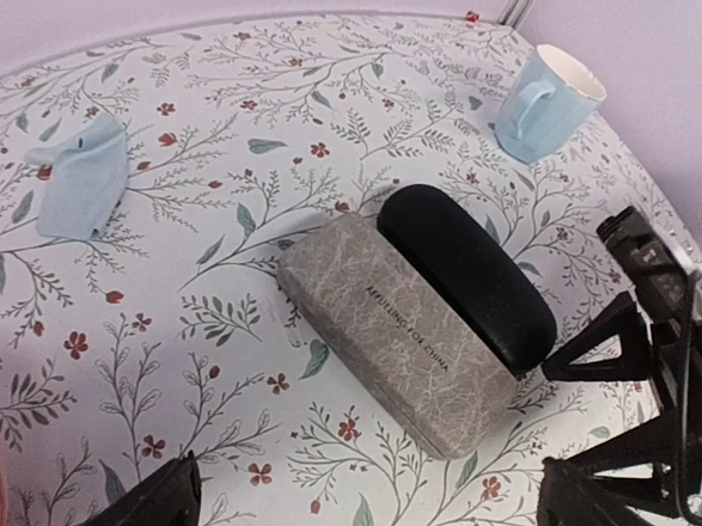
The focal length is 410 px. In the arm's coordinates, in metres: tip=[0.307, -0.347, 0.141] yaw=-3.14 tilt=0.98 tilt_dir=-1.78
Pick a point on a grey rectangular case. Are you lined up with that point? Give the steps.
Grey rectangular case: pixel (421, 361)
Going straight down, the gripper lands at: (295, 485)
Error right in the image ≈ 0.063 m
Error up in the image ≈ 0.069 m
Image right, in the arm's axes = (cos(yaw), sin(yaw)) = (cos(-3.14), sin(-3.14)) = (-1.000, -0.002)
Image up, in the arm's axes = (-sin(yaw), cos(yaw)) = (0.002, -1.000)
Move = error right · image right + error up · image up = 0.063 · (-1.000, -0.002) + 0.069 · (0.002, -1.000) = (-0.063, -0.069) m
Target = tip + move = (0.307, -0.347) + (-0.063, -0.069) = (0.244, -0.416) m
Length of the move = √((-0.063)² + (-0.069)²) = 0.093 m
Lined up (within 0.02 m)? 0.093 ≥ 0.02, so no
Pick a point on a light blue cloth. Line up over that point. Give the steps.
Light blue cloth: pixel (89, 176)
Going straight down, the gripper lands at: (295, 485)
Error right in the image ≈ -0.172 m
Error up in the image ≈ 0.184 m
Image right, in the arm's axes = (cos(yaw), sin(yaw)) = (cos(-3.14), sin(-3.14)) = (-1.000, -0.002)
Image up, in the arm's axes = (-sin(yaw), cos(yaw)) = (0.002, -1.000)
Move = error right · image right + error up · image up = -0.172 · (-1.000, -0.002) + 0.184 · (0.002, -1.000) = (0.172, -0.184) m
Target = tip + move = (0.307, -0.347) + (0.172, -0.184) = (0.479, -0.531) m
Length of the move = √(0.172² + (-0.184)²) = 0.252 m
Lined up already (within 0.02 m)? 0.252 ≥ 0.02, so no
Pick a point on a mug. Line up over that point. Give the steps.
Mug: pixel (554, 95)
Going straight down, the gripper lands at: (295, 485)
Error right in the image ≈ 0.184 m
Error up in the image ≈ 0.294 m
Image right, in the arm's axes = (cos(yaw), sin(yaw)) = (cos(-3.14), sin(-3.14)) = (-1.000, -0.002)
Image up, in the arm's axes = (-sin(yaw), cos(yaw)) = (0.002, -1.000)
Move = error right · image right + error up · image up = 0.184 · (-1.000, -0.002) + 0.294 · (0.002, -1.000) = (-0.183, -0.294) m
Target = tip + move = (0.307, -0.347) + (-0.183, -0.294) = (0.124, -0.641) m
Length of the move = √((-0.183)² + (-0.294)²) = 0.346 m
Lined up already (within 0.02 m)? 0.346 ≥ 0.02, so no
